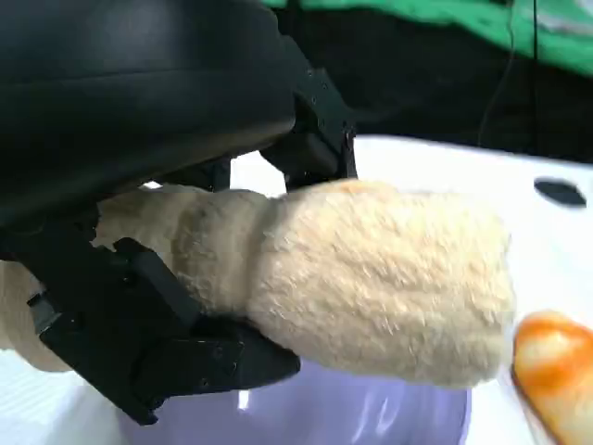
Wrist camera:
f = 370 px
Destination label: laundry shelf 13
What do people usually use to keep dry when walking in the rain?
an umbrella
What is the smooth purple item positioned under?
The purple item is under the fluffy cloth in the gripper.
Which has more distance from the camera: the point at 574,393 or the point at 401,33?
Comparing the point at 574,393 and the point at 401,33, the more distant object is the point at 401,33.
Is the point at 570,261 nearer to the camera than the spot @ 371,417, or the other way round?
Weighing the spot @ 371,417 against the point at 570,261 for camera distance, the nearer is the spot @ 371,417.
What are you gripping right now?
a cream fluffy towel
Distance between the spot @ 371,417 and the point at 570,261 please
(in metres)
In the real scene, the spot @ 371,417 and the point at 570,261 are separated by 0.255 m, point to point.
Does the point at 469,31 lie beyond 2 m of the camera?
no
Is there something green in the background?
Yes, at the top
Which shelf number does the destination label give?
shelf 13
